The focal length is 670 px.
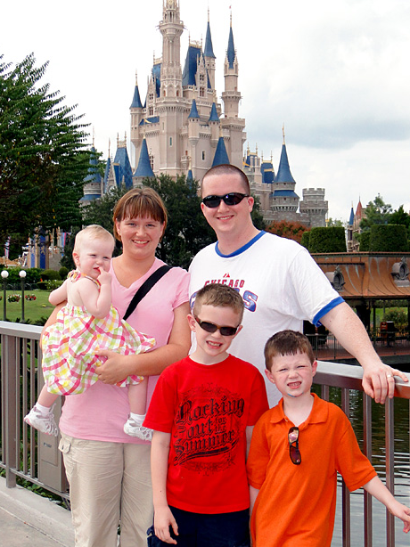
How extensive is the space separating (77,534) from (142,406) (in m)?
0.62

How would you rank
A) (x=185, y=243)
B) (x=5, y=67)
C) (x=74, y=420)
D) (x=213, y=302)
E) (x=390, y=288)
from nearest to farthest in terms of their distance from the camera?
(x=213, y=302) → (x=74, y=420) → (x=5, y=67) → (x=390, y=288) → (x=185, y=243)

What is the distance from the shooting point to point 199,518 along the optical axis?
2430mm

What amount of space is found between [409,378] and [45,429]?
168 cm

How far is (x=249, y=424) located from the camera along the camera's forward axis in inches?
96.0

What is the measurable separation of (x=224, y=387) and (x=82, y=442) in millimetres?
709

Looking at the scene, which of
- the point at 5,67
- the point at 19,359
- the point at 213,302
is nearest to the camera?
the point at 213,302

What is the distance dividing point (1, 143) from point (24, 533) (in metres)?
14.1

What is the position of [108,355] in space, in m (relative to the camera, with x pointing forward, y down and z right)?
(2.64, 0.32, -0.38)

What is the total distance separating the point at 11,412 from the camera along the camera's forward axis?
4440mm

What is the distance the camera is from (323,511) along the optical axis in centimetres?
226

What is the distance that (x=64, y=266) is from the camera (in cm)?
5054

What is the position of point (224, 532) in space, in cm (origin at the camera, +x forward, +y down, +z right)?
(240, 92, 7)

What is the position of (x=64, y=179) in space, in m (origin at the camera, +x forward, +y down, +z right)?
(18.29, -2.56, -3.82)

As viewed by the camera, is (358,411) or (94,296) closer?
(94,296)

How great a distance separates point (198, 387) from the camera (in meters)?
2.42

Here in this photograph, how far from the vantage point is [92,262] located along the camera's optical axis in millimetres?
2690

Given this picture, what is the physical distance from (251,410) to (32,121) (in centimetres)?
1626

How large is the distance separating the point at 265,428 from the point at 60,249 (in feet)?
238

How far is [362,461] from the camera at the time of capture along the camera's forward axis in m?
2.28

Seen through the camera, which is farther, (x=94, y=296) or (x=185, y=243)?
(x=185, y=243)

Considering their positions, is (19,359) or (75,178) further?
(75,178)

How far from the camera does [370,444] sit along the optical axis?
257 cm
